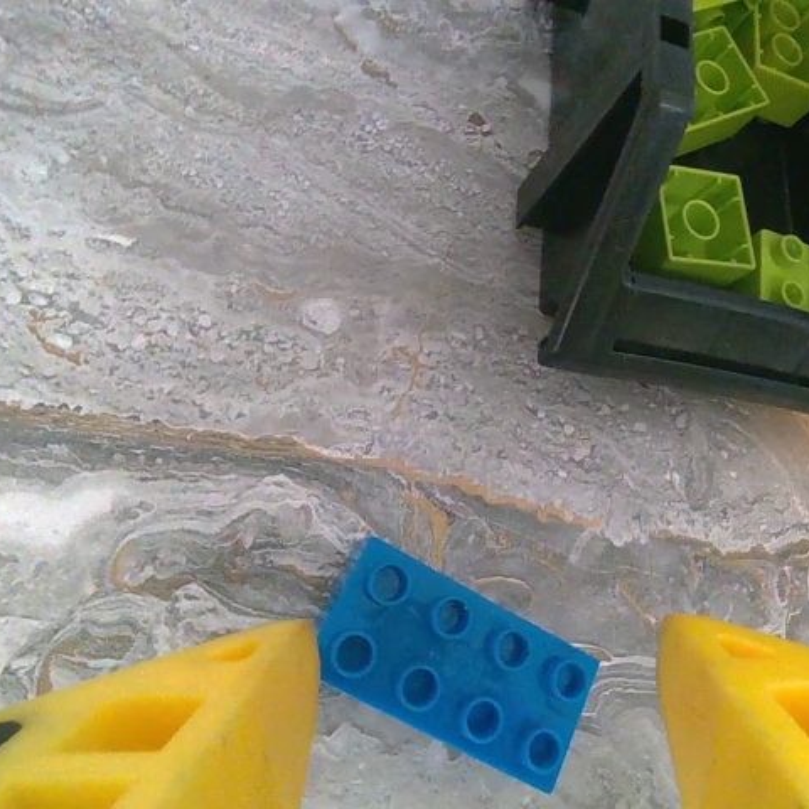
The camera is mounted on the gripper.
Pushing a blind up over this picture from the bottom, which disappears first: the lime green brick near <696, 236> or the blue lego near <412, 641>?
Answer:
The blue lego.
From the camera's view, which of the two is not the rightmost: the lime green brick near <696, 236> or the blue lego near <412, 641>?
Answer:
The blue lego.
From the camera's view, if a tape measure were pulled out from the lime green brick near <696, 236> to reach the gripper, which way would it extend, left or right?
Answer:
Left.
